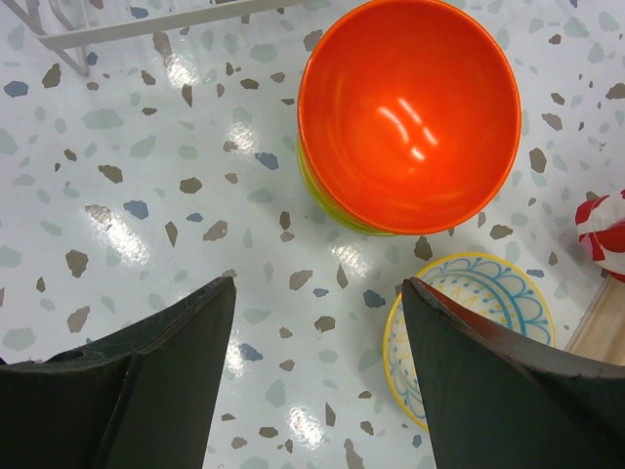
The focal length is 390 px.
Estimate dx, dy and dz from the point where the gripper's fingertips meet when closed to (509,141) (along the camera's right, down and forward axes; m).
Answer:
(0.097, -0.068, 0.044)

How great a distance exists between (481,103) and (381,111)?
0.053 m

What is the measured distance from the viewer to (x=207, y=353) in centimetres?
11.4

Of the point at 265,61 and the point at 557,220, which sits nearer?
the point at 265,61

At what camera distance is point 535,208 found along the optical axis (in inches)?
12.65

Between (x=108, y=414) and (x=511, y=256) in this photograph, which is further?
(x=511, y=256)

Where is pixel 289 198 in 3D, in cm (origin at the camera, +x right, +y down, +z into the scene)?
(-2.4, -3.2, 29.5)

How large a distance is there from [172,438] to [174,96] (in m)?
0.264

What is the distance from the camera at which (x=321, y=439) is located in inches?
11.44

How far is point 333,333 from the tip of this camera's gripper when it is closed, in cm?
15.6

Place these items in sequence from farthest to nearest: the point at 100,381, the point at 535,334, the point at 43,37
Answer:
the point at 535,334 > the point at 43,37 > the point at 100,381

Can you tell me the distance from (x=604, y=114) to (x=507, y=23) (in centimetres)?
11.7

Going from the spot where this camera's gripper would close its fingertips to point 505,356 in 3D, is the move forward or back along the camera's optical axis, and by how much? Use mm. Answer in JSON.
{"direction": "back", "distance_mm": 76}

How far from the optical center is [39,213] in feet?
0.896

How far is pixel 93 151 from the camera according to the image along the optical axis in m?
0.279

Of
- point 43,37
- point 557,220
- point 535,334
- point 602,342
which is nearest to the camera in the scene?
point 43,37

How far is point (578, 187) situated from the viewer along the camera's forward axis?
0.327 metres

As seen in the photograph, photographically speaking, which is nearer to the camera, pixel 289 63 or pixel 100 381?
pixel 100 381

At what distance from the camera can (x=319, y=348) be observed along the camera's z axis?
29.4 cm

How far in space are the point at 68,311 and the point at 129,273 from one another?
0.049 m

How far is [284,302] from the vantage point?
0.958 ft

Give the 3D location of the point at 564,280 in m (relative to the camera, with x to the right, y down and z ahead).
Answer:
(0.207, 0.034, 0.322)

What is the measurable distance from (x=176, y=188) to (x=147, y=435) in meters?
0.235

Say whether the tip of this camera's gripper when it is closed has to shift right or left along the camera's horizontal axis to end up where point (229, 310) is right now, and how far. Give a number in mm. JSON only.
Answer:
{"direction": "left", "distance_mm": 32}

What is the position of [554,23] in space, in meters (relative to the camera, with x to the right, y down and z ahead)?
(0.204, -0.189, 0.331)

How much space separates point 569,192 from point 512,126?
17.8 centimetres

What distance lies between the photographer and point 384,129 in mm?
209
